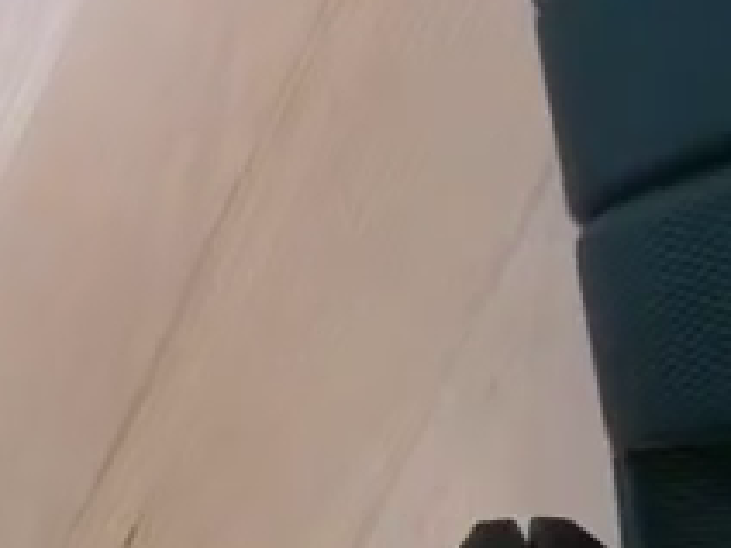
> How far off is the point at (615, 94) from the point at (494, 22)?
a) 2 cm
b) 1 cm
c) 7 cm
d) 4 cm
c
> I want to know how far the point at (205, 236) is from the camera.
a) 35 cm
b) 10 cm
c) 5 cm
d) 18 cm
d
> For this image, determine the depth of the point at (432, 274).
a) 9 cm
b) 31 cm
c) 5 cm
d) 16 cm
d
